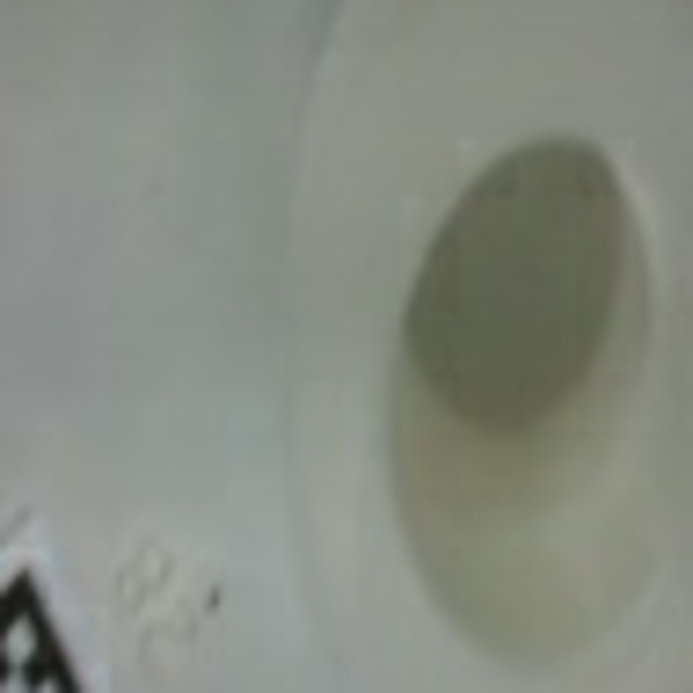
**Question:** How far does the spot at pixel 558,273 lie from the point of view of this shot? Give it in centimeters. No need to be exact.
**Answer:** 11

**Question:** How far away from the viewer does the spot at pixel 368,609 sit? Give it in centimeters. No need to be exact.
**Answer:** 10

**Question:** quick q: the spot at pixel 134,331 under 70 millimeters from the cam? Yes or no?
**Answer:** no

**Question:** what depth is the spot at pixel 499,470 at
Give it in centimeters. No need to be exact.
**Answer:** 12

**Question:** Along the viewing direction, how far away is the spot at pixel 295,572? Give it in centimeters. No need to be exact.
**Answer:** 12

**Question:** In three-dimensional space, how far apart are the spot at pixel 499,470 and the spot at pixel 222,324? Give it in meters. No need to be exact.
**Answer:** 0.03

